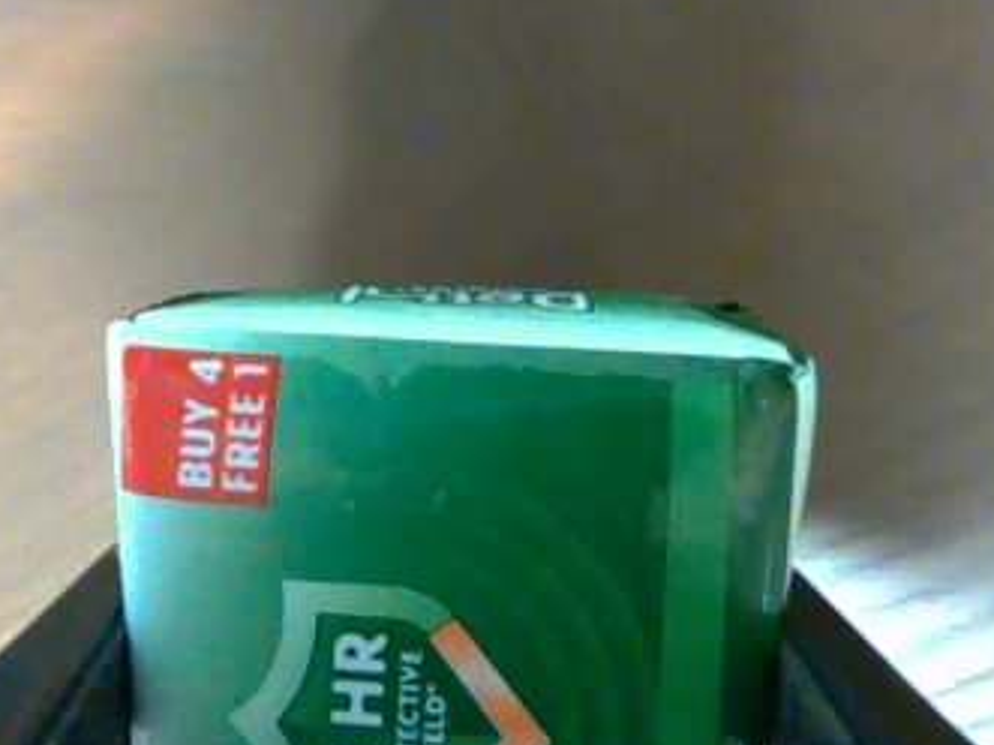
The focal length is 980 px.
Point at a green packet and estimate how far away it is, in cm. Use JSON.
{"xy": [460, 479], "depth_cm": 6.9}
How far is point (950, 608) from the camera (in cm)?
11.1
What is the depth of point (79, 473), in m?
0.14
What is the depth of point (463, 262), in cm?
12.2
